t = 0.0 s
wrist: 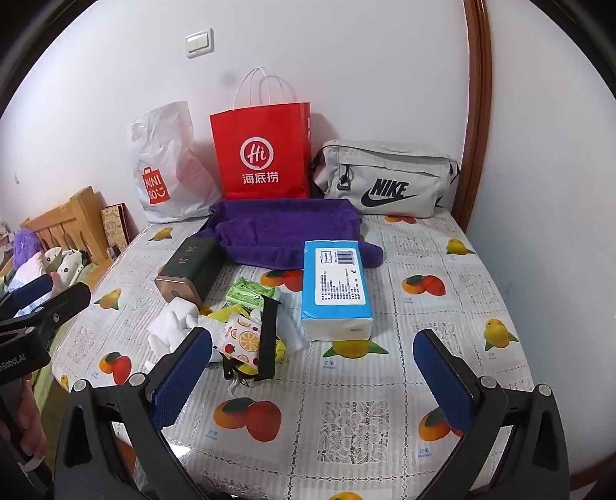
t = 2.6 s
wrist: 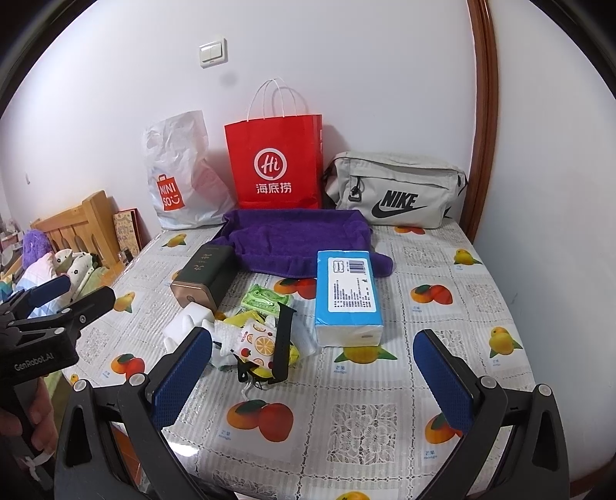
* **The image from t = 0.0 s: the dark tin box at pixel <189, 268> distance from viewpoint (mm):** 342
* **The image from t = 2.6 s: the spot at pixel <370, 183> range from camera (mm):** 545
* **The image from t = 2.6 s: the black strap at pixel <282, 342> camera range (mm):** 291
